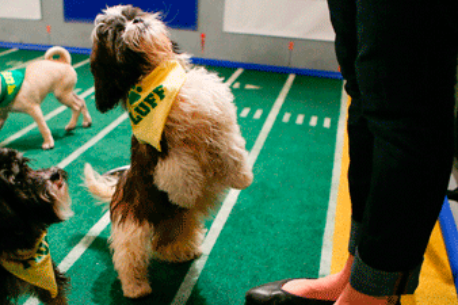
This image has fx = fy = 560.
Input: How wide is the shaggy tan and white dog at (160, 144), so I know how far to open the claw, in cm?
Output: approx. 26.2 cm
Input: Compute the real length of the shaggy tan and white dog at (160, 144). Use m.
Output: approx. 0.465 m
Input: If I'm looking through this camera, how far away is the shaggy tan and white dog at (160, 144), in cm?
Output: approx. 92.5 cm
